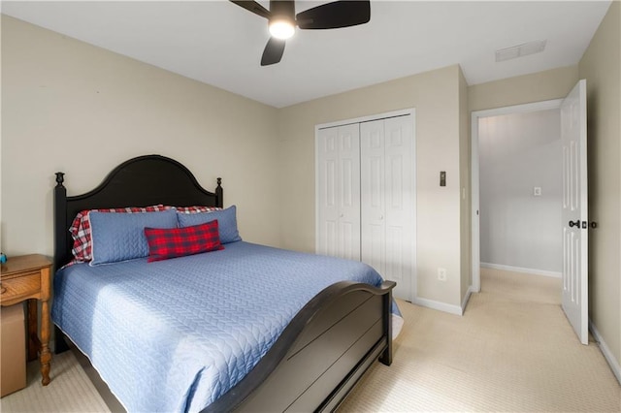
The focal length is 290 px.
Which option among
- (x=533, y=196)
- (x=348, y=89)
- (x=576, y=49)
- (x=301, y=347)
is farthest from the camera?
(x=533, y=196)

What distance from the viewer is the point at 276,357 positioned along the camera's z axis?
1064 mm

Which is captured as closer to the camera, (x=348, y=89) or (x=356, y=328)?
(x=356, y=328)

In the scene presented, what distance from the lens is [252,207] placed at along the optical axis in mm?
3859

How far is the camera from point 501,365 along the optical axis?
79.0 inches

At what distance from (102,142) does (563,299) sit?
4.53 metres

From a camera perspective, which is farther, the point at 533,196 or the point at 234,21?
the point at 533,196

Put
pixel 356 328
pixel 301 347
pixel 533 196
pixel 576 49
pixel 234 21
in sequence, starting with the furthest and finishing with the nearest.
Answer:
pixel 533 196 → pixel 576 49 → pixel 234 21 → pixel 356 328 → pixel 301 347

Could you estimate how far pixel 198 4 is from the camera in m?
1.90

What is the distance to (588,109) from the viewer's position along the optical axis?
2438 millimetres

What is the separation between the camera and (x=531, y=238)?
4.15 metres

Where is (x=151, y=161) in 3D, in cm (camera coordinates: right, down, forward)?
(-150, -43, 272)

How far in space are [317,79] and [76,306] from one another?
2878 mm

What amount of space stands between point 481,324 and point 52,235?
366 cm

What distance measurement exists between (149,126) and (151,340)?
7.44 feet

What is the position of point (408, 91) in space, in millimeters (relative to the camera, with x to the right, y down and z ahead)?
(1053, -1229, 3088)

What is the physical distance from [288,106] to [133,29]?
2.18 m

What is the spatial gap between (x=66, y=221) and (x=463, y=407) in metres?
2.98

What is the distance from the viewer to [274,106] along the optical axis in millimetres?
4129

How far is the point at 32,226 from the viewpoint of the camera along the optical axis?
83.1 inches

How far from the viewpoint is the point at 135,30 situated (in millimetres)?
2195

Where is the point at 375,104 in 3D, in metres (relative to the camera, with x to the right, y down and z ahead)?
(0.75, -1.18, 3.33)
